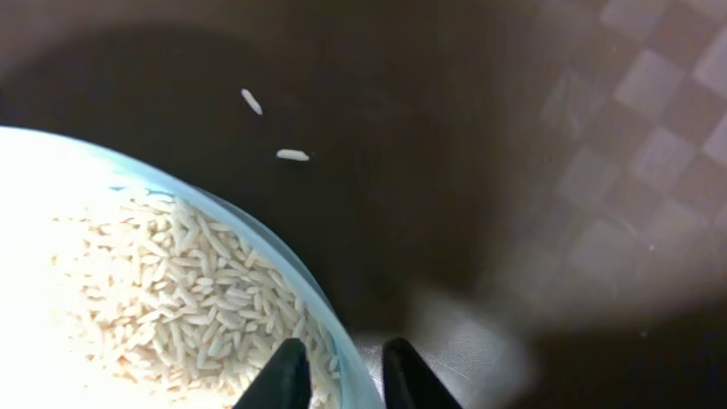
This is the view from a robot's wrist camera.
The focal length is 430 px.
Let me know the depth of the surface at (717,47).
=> I'd estimate 100 mm.
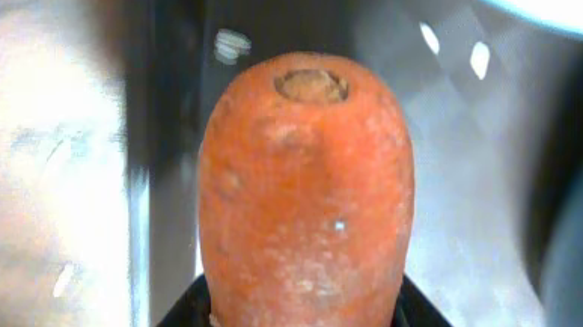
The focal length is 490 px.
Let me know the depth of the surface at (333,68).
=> I'd estimate 73 mm.
